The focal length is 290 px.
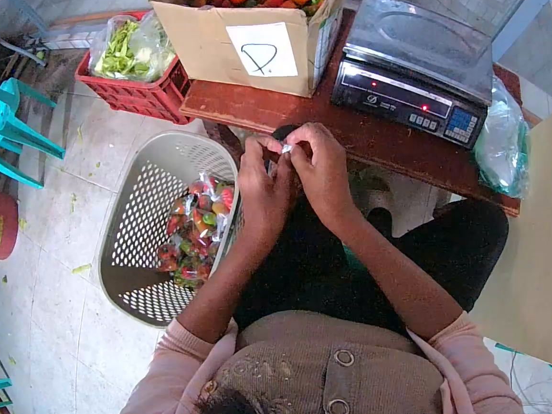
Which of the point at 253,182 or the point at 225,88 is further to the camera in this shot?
the point at 225,88

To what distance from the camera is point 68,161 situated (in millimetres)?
1198

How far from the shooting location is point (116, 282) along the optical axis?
662 mm

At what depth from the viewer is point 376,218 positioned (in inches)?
37.36

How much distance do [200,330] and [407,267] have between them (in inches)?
11.17

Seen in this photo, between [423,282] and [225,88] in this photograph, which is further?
[225,88]

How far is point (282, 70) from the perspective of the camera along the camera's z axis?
534mm

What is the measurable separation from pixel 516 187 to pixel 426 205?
1.431ft

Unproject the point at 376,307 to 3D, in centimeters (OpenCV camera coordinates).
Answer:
(13.0, 13.3, 35.3)

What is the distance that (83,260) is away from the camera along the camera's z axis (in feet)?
3.543

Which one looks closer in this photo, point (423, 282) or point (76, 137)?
point (423, 282)

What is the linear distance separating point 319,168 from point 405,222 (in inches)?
27.71

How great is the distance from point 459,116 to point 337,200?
1.340ft

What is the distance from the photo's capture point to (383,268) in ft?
1.127

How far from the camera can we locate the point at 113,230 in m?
0.670

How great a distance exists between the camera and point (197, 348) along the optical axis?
13.52 inches

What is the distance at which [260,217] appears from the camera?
14.35 inches

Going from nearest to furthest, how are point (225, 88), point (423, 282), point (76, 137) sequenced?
point (423, 282), point (225, 88), point (76, 137)

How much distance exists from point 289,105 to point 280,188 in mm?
324

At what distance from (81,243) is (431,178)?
1.336m

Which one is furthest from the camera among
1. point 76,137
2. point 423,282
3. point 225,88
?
point 76,137

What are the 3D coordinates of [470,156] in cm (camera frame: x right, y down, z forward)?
(43.7, -11.8, 55.4)

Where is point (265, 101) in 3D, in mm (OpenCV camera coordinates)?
(-27, -239, 636)
